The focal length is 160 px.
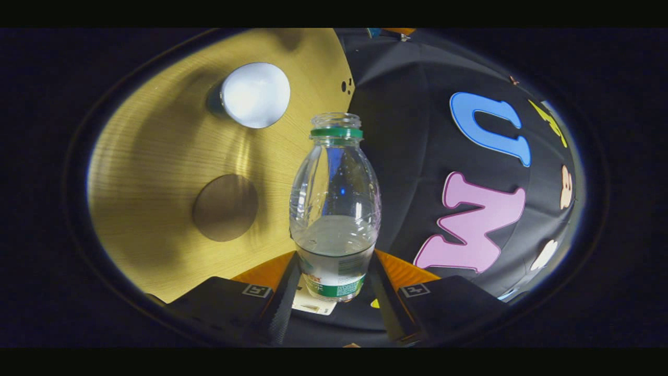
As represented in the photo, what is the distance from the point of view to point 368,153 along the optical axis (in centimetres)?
49.9

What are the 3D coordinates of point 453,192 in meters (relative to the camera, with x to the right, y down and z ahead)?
(0.357, -0.026, 0.366)

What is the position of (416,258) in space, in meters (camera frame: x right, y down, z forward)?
(0.254, 0.205, 0.409)

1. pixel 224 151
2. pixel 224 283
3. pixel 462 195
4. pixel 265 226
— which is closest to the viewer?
pixel 224 283

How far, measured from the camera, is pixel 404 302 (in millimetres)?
59

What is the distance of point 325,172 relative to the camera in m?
0.093

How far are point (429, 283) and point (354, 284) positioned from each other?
72mm

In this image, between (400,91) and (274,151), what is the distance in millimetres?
544

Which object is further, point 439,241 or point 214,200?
point 439,241

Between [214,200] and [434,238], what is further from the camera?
[434,238]

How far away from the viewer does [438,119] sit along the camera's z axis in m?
0.373

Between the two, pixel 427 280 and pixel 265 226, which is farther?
pixel 265 226

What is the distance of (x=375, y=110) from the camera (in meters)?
0.478

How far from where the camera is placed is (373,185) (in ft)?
0.333

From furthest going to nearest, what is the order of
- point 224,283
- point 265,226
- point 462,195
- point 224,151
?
point 462,195 > point 265,226 > point 224,151 > point 224,283

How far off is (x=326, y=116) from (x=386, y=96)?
56.4 cm

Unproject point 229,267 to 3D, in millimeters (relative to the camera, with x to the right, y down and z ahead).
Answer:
(-147, 106, 161)

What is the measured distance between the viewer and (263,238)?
9.43 inches

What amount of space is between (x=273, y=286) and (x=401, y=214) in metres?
0.437

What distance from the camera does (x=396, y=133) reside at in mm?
454

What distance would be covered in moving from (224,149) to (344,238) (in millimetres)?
154

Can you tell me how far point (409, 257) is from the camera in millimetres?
420

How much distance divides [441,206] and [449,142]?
24.4 cm
